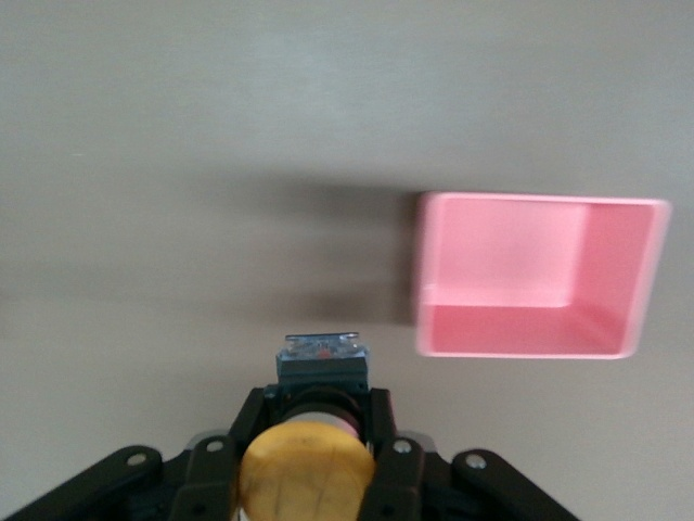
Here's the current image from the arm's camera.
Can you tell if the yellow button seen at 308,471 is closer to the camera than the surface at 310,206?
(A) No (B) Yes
(B)
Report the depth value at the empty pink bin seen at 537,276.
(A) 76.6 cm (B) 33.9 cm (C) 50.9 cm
(B)
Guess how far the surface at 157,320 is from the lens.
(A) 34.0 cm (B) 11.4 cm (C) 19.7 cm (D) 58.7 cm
(A)
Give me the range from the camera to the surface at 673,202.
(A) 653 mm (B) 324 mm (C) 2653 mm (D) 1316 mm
(B)
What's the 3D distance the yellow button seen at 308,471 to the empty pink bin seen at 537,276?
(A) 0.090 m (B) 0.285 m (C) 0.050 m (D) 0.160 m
(B)
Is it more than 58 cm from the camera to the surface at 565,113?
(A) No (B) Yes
(A)
